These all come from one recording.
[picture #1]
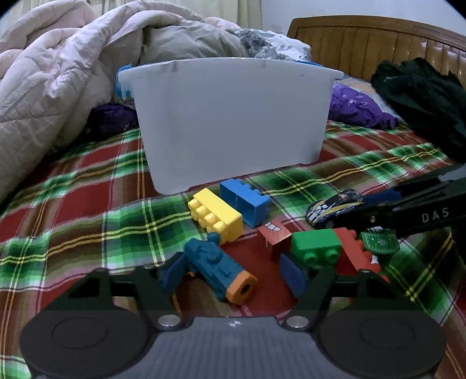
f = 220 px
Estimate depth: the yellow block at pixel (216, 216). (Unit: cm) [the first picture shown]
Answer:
Depth: 17.1 cm.
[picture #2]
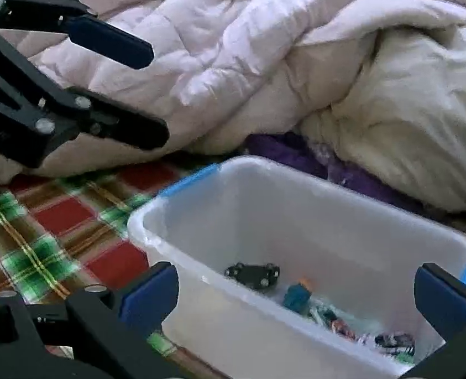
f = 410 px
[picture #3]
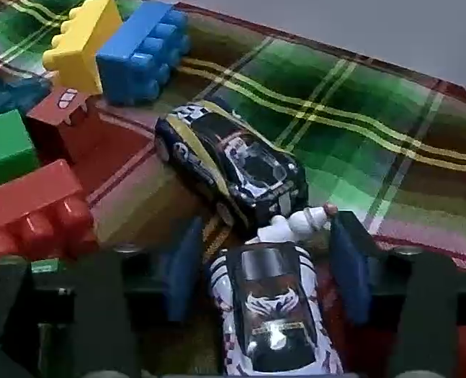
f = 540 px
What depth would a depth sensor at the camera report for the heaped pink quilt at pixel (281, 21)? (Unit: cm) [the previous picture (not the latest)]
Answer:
Approximately 56.8 cm.
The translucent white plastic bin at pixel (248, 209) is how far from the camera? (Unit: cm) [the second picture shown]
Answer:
46.9 cm, roughly.
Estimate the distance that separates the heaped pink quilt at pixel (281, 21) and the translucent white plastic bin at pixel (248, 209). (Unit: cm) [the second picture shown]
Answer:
It comes to 29.1 cm.
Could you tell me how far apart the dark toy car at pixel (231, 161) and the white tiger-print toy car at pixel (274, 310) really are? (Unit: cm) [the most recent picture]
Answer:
Approximately 5.8 cm.
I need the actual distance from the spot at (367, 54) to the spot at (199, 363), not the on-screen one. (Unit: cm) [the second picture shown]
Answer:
They're about 47.4 cm apart.
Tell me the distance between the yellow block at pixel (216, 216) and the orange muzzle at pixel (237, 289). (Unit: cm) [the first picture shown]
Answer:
Roughly 6.7 cm in a straight line.
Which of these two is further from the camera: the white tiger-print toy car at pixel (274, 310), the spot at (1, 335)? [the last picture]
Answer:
The white tiger-print toy car at pixel (274, 310) lies farther out.
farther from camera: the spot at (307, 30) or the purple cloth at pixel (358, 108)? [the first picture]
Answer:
The spot at (307, 30) is farther.
